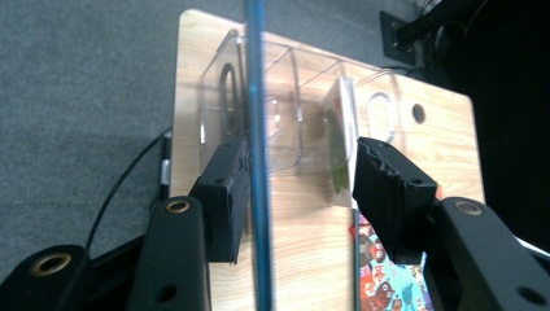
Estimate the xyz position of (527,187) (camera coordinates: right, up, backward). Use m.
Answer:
(1.076, -0.135, -1.192)

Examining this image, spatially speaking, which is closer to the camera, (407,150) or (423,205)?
(423,205)

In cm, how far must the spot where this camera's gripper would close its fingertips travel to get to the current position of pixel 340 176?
29.9

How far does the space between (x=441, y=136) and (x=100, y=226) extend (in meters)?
1.00

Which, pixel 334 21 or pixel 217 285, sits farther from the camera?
pixel 334 21

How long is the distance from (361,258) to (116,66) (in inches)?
37.74

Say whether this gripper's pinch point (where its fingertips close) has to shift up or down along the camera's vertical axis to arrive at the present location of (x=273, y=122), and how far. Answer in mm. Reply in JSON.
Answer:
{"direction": "up", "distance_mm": 56}

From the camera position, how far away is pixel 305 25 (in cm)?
141.8

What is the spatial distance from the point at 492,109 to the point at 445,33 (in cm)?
61.7

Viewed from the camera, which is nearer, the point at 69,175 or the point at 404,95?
the point at 404,95

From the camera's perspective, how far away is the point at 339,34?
5.027 feet

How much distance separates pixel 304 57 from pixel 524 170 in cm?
135.9

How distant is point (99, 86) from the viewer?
0.92 meters

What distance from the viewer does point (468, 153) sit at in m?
0.75

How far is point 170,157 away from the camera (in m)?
0.38

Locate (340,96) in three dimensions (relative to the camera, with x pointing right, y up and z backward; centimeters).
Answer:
(8.8, 7.9, -37.8)

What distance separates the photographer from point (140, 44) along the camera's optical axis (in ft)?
3.29

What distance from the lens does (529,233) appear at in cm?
115.5

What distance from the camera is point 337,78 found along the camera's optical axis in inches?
15.21

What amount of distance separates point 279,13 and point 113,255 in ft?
4.81

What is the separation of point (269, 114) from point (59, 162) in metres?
0.74

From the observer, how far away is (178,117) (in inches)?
15.11

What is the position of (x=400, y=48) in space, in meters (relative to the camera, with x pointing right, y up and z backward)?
(0.785, 0.673, -1.758)

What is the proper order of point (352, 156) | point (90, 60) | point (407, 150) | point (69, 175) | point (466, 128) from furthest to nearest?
point (90, 60) → point (69, 175) → point (466, 128) → point (407, 150) → point (352, 156)

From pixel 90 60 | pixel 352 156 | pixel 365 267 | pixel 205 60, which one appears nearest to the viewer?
pixel 352 156

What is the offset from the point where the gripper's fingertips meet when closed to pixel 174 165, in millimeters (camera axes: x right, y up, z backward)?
(-143, -11, -261)

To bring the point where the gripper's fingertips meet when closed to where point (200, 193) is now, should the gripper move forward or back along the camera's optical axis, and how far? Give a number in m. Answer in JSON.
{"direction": "back", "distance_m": 0.034}
